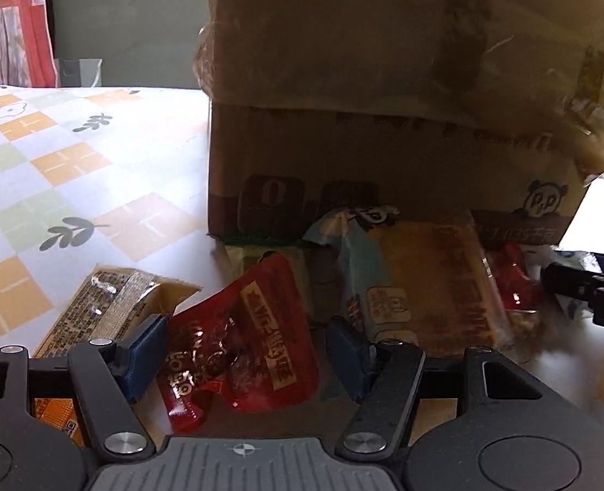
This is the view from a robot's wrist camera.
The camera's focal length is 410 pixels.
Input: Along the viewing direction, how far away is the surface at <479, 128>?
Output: 0.212 m
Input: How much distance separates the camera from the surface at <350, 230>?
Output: 0.191 m
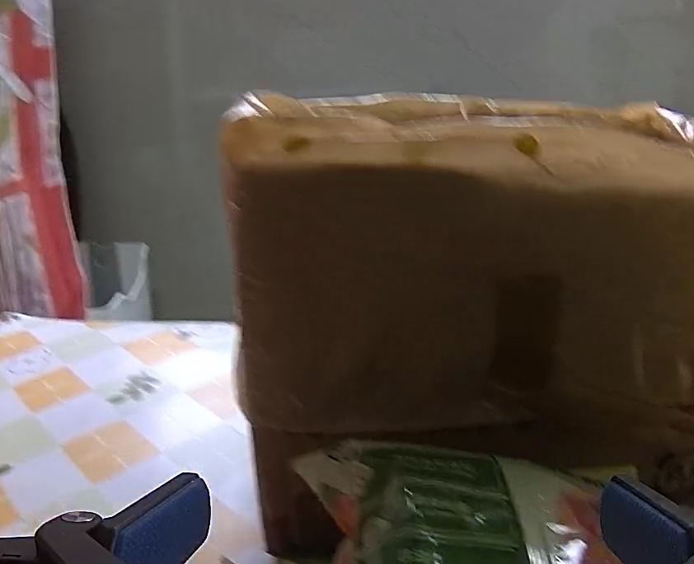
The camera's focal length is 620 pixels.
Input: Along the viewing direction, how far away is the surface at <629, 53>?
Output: 1.498 m
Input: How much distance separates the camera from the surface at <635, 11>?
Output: 1.450 m
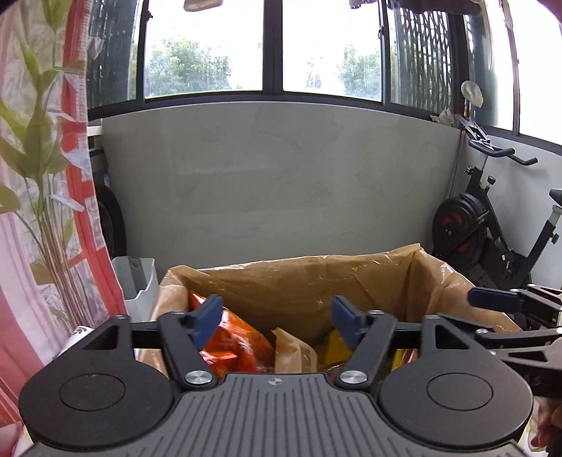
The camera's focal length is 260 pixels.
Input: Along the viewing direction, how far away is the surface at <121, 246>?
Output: 1.146 m
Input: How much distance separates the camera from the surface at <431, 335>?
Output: 0.075 m
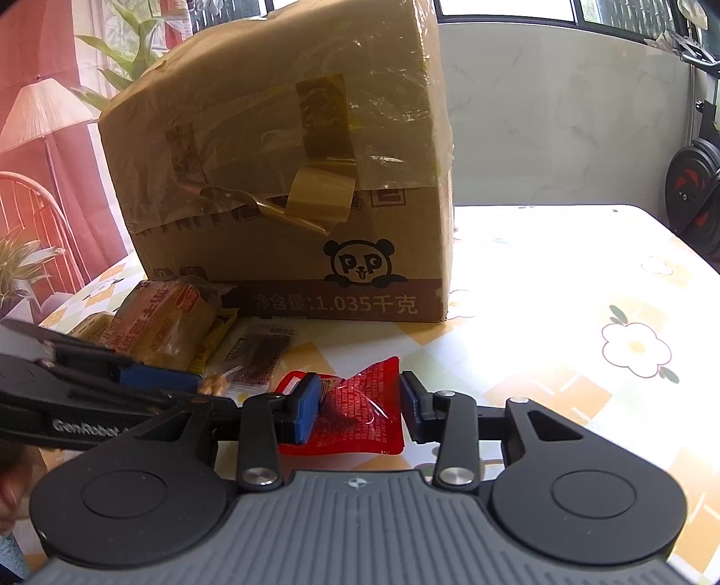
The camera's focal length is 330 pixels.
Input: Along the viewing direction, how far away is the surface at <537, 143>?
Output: 1.207 m
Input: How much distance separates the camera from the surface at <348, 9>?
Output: 0.129 m
